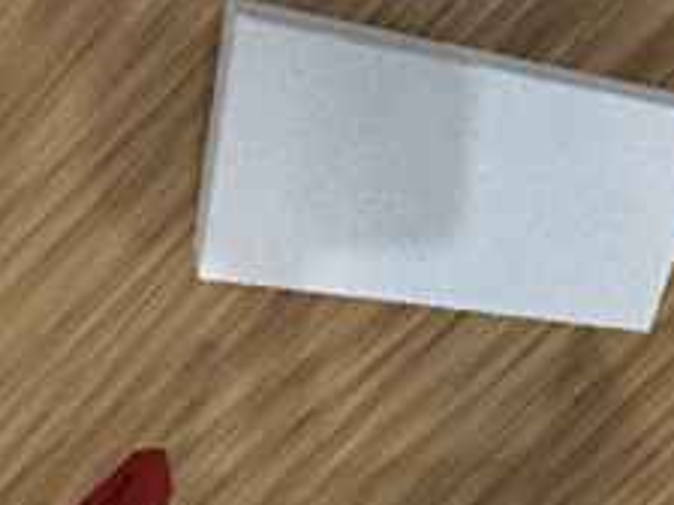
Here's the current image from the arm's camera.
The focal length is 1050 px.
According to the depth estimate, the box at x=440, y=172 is 9.9 inches from the camera.
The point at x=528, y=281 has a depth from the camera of 10.5 inches.
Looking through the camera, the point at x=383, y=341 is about 11.6 inches away.
